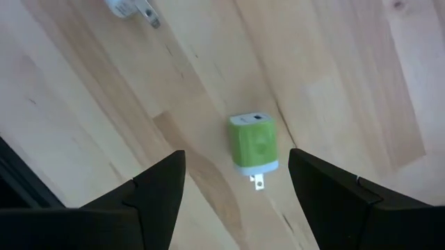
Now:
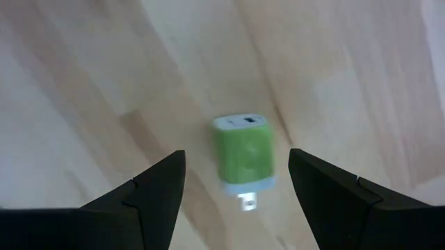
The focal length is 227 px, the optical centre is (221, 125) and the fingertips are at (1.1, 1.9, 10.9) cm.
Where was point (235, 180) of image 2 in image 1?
[245, 164]
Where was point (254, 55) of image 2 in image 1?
[259, 66]
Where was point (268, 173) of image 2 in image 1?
[273, 158]
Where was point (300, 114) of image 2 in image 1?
[298, 112]
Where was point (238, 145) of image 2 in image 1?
[248, 137]
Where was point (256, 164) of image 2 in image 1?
[263, 151]
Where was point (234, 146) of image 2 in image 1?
[245, 137]
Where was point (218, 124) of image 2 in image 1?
[232, 121]
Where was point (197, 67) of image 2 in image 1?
[215, 77]
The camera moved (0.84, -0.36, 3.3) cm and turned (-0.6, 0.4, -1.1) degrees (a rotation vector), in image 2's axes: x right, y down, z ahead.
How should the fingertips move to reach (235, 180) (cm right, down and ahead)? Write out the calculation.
Same point in image 1: (245, 164)
Lens distortion: small
Corrected for the turn = (245, 164) rotated by (0.6, -0.4, 1.1) degrees = (243, 162)
Shift in y = 162 - 180 = -18 px
Pixels from centre = 162 - 125 = 37 px
Depth = (focal length · move down - pixels from centre · move ahead) / shift = (227 · (-0.36) - 37 · 3.3) / (-18) = (-81.72 - 122.1) / (-18) = -203.82 / (-18) = 11.3 cm
Right of the camera = (x - centre x) · depth / focal length = (235 - 221) · 11.3 / 227 = 0.7 cm
Down from the camera = (y - centre y) · depth / focal length = (180 - 125) · 11.3 / 227 = 2.7 cm
Offset = (right, down, depth) - fingertips = (0.7, 2.7, 11.3) - (1.1, 1.9, 10.9) = (-0.4, 0.8, 0.4) cm
Between the fingers? maybe
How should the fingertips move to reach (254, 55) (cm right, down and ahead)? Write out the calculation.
Same point in image 1: (259, 66)
Lens distortion: small
Corrected for the turn = (259, 66) rotated by (0.6, -0.4, 1.1) degrees = (259, 64)
Shift in y = 64 - 55 = 9 px, too small to triangulate
Depth ≈ 12.5 cm
Right of the camera = (x - centre x) · depth / focal length = (254 - 221) · 12.5 / 227 = 1.8 cm
Down from the camera = (y - centre y) · depth / focal length = (55 - 125) · 12.5 / 227 = -3.9 cm
Offset = (right, down, depth) - fingertips = (1.8, -3.9, 12.5) - (1.1, 1.9, 10.9) = (0.7, -5.8, 1.6) cm
Between the fingers? no
